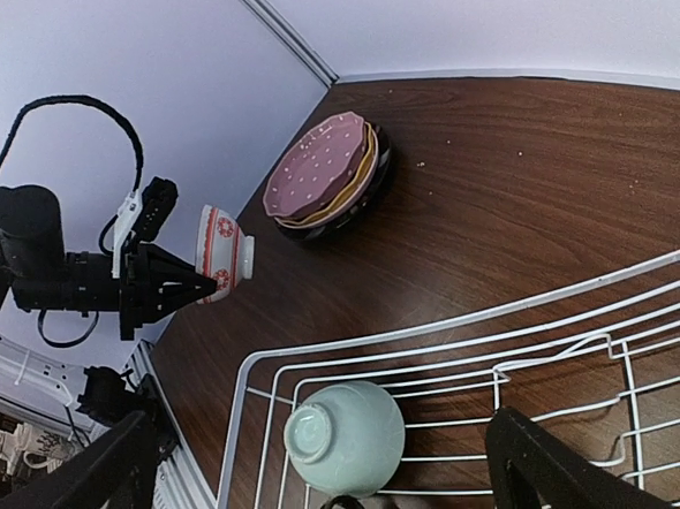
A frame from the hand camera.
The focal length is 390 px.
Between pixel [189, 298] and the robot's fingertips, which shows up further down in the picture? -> The robot's fingertips
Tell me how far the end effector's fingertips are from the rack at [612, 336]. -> 0.291 metres
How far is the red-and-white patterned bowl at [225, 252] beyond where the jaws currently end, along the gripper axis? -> 0.289 metres
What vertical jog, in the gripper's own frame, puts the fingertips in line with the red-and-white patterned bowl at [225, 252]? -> Down by 0.093 metres
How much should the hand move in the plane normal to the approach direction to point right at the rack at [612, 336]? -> Right by 0.241 metres, down by 0.094 metres
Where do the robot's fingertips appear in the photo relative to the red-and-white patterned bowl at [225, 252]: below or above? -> Below
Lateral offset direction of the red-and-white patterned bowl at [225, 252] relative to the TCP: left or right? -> Left
